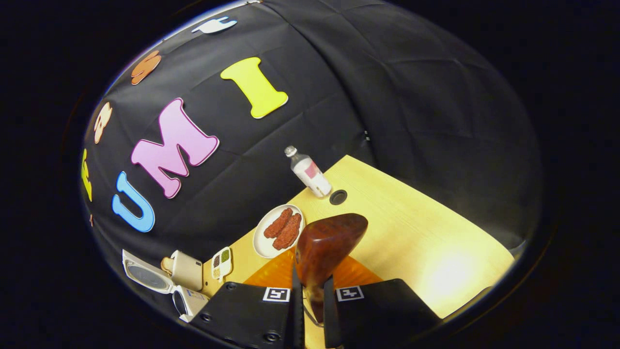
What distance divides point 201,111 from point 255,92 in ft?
0.749

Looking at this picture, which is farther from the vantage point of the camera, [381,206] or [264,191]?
[264,191]

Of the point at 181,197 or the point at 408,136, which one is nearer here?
the point at 181,197

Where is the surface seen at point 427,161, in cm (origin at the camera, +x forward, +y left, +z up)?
(61.8, -58.9, 10.1)

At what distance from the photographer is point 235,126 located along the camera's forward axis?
20.09 inches

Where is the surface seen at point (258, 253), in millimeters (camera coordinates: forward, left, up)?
(395, 152, -250)

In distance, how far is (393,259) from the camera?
23.2 cm

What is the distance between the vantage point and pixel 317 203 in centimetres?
47.1

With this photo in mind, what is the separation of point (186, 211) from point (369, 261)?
27.73 inches

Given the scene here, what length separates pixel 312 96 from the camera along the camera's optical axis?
60.6 centimetres

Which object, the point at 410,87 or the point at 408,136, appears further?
the point at 408,136

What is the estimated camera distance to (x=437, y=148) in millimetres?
526

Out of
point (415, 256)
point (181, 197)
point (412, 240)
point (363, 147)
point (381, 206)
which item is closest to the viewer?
point (415, 256)

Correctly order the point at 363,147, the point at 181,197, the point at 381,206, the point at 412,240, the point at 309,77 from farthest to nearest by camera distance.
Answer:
the point at 363,147 → the point at 309,77 → the point at 181,197 → the point at 381,206 → the point at 412,240

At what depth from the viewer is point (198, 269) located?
0.473m

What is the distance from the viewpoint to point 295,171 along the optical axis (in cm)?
41.6

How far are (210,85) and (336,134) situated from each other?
0.631 meters

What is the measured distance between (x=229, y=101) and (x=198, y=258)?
0.863m

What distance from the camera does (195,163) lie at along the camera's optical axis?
1.560 feet

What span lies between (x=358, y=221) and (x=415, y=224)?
276 mm

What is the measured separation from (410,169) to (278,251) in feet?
2.611

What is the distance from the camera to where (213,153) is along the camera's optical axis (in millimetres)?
501

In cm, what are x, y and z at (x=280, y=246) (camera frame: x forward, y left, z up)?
(39.2, 8.3, -21.4)
